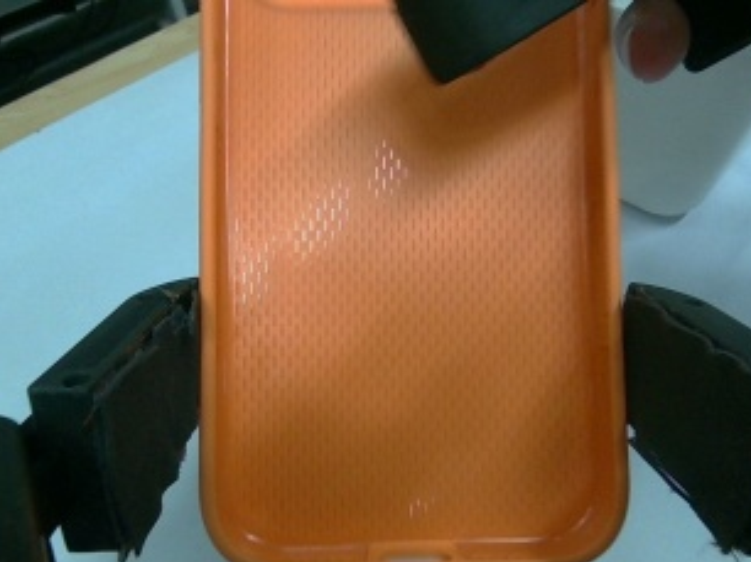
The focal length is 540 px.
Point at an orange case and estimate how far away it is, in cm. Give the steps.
Location: (413, 398)
Opposite edges: (202, 288), (617, 288)
Size in pixels = 617 - 202 = 415 px
Real size: about 6.9 cm
Distance from the camera = focal length * real size / size in pixels = 540 * 6.9 / 415 = 9.0 cm
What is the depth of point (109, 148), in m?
0.34
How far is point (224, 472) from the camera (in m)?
0.09
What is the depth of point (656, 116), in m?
0.23
